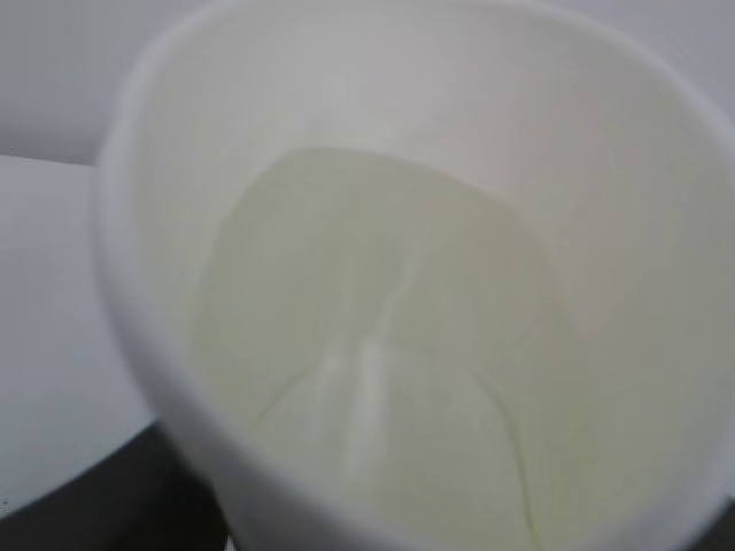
Quick one: the point at (180, 488) or the point at (35, 364), which is farther out from the camera?
the point at (35, 364)

Check whether the distance from the camera to the point at (43, 93) is below 11 centimetres.
no

what is distance between the point at (17, 96) and the point at (77, 33)
Roughly is fine. Don't use digits.
five centimetres

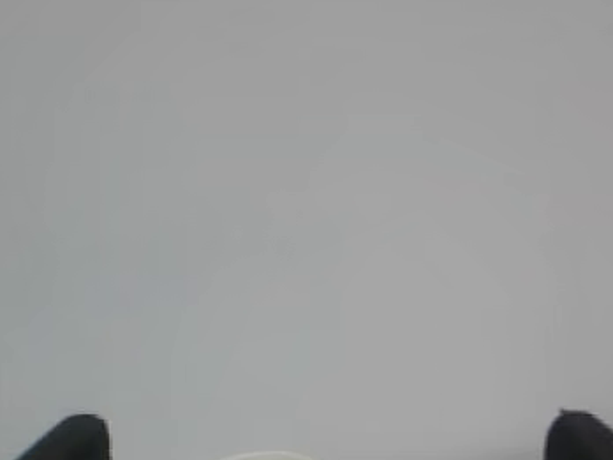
Quick one: the point at (358, 370) or the point at (573, 57), which is farther out from the camera?
the point at (358, 370)

Check whether the distance from the camera to the point at (582, 289) is below 30 centimetres.
no

what is distance between the point at (157, 425) and the point at (358, 370)
Roughly is fine. Don't use digits.
thirteen centimetres

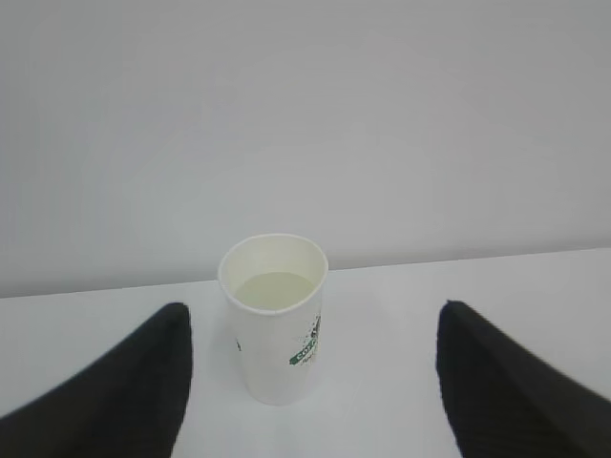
Quick one: the point at (263, 379) or the paper cup seen at (275, 321), which is farther out from the camera?
the point at (263, 379)

Check whether the distance from the camera to the point at (517, 248) is below 29 centimetres.
no

what is distance between the paper cup seen at (275, 321) and the point at (203, 281)
Roughly is fine. Don't use digits.
twenty-six centimetres

